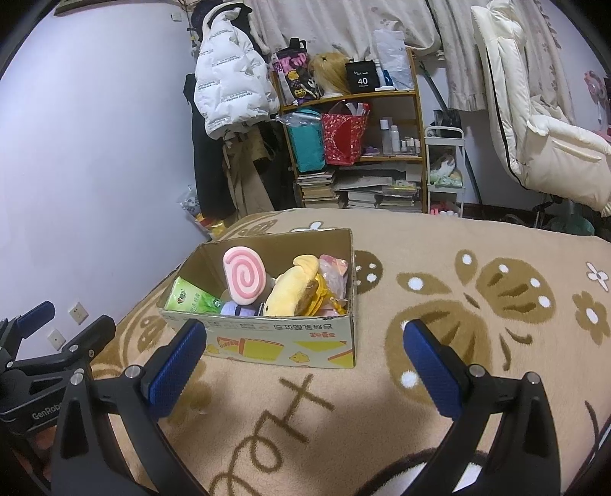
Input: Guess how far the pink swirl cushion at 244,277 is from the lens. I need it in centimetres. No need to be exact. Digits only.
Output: 31
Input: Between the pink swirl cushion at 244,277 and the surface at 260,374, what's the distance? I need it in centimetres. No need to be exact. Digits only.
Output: 13
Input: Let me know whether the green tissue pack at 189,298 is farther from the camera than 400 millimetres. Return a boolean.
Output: False
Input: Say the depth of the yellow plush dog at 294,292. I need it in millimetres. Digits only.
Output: 250
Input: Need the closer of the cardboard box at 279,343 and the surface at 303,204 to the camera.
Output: cardboard box at 279,343
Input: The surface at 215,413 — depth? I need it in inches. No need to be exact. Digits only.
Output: 9
